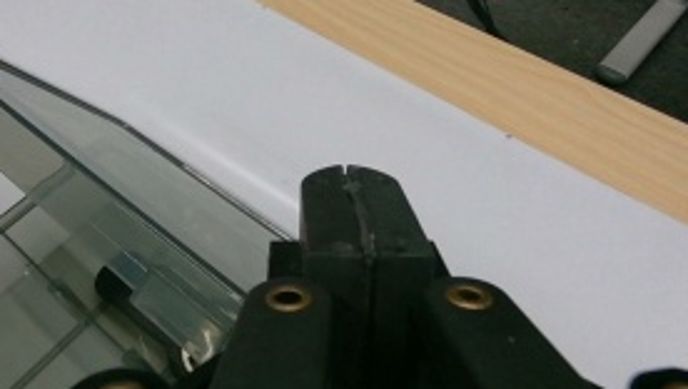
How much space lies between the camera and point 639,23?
135.1 cm

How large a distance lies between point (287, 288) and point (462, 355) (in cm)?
2.4

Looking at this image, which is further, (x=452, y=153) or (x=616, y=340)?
(x=452, y=153)

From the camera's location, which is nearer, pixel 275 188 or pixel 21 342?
pixel 21 342

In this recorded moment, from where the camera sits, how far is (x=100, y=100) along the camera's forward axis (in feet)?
1.092

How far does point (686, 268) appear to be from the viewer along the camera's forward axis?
27.9 centimetres

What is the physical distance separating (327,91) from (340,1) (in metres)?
0.126

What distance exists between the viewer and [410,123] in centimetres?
33.0

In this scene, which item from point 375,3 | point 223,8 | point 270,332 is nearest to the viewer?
point 270,332

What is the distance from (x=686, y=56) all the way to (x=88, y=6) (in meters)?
1.383

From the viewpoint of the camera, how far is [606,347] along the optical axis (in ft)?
0.836

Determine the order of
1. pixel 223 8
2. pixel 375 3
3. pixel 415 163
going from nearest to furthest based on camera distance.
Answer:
pixel 415 163 < pixel 223 8 < pixel 375 3

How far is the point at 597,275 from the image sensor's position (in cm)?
27.5

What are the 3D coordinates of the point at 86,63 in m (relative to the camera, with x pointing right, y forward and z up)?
(-0.176, 0.353, 0.089)

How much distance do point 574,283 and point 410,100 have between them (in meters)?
0.141

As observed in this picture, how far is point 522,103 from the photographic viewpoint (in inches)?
14.66

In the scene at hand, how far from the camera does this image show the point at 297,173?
0.305m

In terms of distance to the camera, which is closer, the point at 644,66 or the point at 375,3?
the point at 375,3

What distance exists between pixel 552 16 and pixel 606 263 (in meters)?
1.285

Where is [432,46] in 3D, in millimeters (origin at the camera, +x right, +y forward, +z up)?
(64, 403, 110)

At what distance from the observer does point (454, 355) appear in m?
0.065

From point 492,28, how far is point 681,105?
44.7 centimetres

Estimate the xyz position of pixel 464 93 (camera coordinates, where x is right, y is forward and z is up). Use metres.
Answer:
(0.082, 0.376, 0.069)
